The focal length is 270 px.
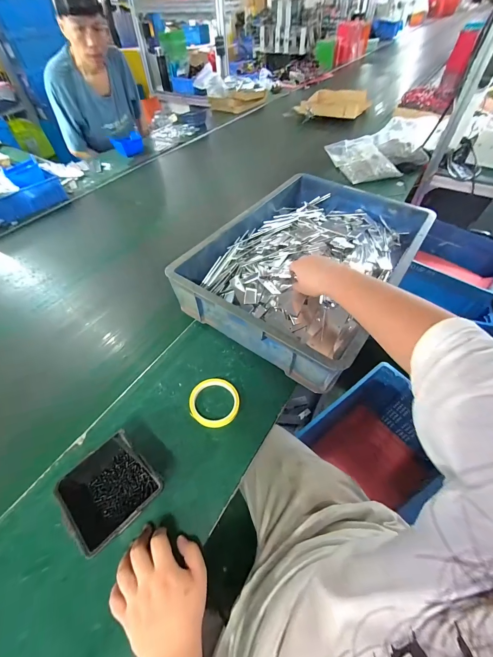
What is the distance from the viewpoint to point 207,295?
0.539 metres

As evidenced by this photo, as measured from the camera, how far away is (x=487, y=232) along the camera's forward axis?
200.8cm

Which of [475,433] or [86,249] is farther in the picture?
[86,249]

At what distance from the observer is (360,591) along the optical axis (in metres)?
0.261

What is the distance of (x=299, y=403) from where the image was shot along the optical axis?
1.279 m

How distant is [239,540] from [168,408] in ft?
2.656

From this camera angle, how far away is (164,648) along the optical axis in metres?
0.315

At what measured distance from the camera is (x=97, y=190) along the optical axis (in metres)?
1.127

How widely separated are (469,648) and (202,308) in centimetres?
55.9

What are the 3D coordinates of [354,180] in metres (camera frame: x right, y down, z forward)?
(0.439, -0.600, 1.099)

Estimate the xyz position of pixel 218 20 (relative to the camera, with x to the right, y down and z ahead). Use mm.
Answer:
(-174, -1911, 1682)

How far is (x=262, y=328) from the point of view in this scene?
1.608 feet

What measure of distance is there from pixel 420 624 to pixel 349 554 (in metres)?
0.147

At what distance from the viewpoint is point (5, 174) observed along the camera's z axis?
39.44 inches

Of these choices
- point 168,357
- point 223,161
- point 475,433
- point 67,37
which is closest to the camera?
point 475,433

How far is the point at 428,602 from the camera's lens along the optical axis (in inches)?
8.14

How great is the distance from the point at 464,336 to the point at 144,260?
1.067 metres

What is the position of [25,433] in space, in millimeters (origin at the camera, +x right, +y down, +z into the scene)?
(-416, 197, 509)

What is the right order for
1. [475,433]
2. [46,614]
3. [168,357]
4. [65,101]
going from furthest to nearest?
[65,101] > [168,357] > [46,614] > [475,433]

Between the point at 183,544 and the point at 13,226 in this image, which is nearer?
the point at 183,544

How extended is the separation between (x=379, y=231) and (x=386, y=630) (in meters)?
0.789

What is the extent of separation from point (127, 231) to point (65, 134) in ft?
2.460
